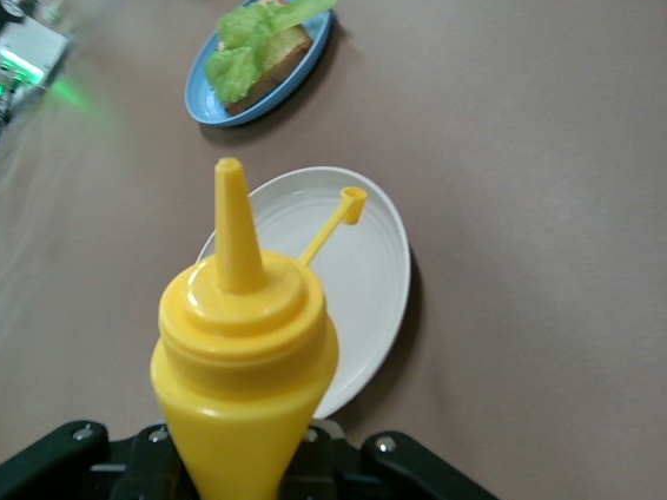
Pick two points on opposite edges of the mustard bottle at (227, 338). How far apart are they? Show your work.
Actual size: about 4.0 cm
Endpoints: (158, 322), (336, 364)
Apparent size = sqrt((336 - 158)^2 + (364 - 322)^2) = 183 px
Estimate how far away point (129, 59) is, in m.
0.77
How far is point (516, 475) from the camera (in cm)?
22.3
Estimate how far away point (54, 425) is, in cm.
45.5
